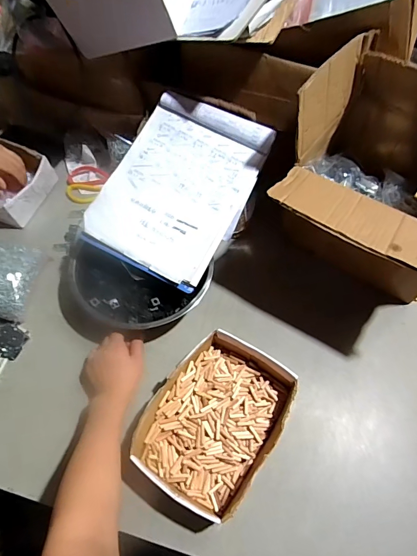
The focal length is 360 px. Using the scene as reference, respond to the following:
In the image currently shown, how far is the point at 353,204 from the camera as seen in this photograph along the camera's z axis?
54.3 centimetres

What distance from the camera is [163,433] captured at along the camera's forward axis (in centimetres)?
54.4

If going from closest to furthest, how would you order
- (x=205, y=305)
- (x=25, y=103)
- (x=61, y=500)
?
(x=61, y=500), (x=205, y=305), (x=25, y=103)

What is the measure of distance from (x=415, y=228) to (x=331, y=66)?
0.870ft

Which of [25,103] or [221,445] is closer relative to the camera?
[221,445]

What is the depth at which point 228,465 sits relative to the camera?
52.4cm

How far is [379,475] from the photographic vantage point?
534mm

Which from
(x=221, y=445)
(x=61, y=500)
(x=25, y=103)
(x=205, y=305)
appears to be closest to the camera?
(x=61, y=500)

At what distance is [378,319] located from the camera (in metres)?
0.657

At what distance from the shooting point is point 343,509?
51.8 centimetres

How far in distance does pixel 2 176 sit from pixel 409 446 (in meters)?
0.924

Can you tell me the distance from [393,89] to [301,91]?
22.9 cm

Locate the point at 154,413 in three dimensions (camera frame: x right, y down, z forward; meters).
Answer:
(-0.084, 0.214, 0.553)

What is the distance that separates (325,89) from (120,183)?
35.5cm

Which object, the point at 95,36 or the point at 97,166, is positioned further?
the point at 97,166

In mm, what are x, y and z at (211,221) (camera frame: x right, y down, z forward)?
(6, -91, 618)

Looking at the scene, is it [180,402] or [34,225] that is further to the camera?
[34,225]

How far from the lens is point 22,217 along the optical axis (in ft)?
2.558

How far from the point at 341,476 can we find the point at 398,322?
30.2 cm

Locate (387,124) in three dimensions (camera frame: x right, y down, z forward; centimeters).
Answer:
(33.8, -28.5, 70.0)

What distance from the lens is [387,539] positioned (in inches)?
19.29

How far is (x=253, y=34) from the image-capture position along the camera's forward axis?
0.566 m

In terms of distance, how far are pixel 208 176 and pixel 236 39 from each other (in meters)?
0.193
